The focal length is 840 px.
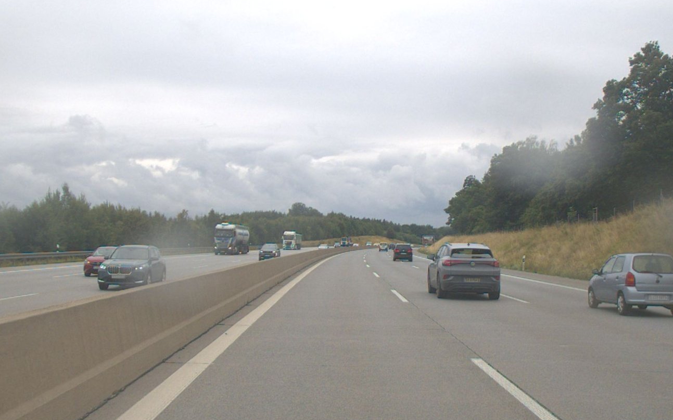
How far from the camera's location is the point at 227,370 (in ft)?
32.9

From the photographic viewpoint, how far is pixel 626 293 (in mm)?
19753

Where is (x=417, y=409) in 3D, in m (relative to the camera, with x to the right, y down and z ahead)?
(0.75, 1.77, 7.71)

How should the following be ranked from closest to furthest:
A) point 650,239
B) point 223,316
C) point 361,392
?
point 361,392 < point 223,316 < point 650,239

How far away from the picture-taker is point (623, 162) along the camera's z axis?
7857 centimetres

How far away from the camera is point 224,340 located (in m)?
13.1

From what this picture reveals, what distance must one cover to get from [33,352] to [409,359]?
5.96 m

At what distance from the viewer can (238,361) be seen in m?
10.9

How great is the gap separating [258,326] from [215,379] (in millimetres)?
6118

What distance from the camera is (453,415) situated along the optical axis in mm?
7539

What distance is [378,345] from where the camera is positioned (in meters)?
12.7

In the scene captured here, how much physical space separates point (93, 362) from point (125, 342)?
1226 millimetres

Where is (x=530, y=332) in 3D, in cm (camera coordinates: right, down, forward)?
(352, 213, 1512)

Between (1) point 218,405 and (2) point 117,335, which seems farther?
(2) point 117,335

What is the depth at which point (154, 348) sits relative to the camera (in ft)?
33.3

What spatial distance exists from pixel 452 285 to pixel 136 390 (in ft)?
50.2

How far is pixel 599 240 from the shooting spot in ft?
199

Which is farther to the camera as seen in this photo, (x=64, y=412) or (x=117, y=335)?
(x=117, y=335)

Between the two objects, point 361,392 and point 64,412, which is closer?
point 64,412

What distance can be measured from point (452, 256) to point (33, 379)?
17540 millimetres

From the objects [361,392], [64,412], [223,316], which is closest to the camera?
[64,412]

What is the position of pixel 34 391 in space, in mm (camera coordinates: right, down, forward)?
(-2271, 1307, 6320)

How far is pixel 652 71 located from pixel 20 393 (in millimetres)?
81917
